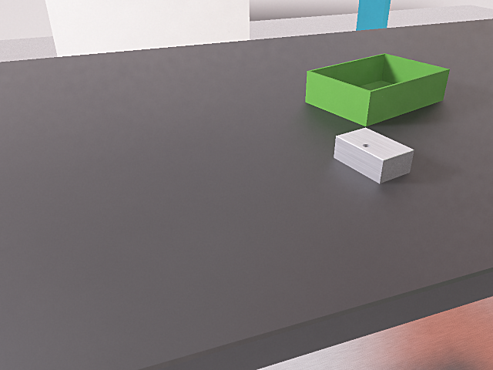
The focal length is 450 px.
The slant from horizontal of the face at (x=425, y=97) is 90°.
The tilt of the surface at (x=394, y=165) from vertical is 0°.
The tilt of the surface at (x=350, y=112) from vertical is 0°.
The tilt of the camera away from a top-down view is 60°.
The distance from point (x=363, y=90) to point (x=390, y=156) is 13.8 centimeters.
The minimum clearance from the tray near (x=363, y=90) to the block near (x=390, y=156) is 6.3 centimeters.
